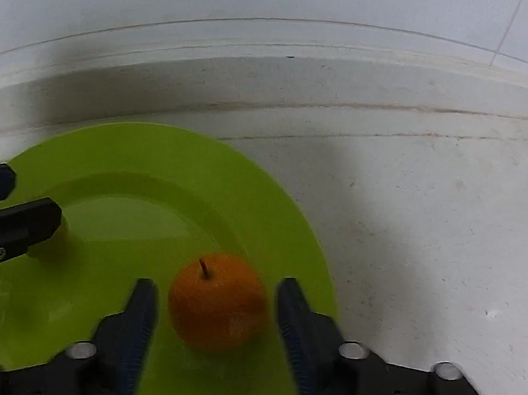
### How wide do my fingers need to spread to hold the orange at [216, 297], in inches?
1.6

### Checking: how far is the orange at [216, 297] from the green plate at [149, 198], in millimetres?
81

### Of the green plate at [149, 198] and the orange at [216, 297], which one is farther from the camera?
green plate

